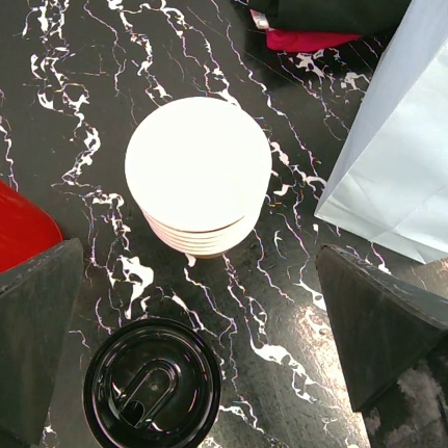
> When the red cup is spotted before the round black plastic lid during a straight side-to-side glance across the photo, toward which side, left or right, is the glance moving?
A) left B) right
B)
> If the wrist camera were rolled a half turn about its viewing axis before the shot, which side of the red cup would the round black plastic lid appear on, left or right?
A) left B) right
A)
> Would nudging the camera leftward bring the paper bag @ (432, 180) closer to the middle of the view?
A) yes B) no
B)
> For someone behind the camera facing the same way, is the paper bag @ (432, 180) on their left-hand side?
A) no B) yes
A)
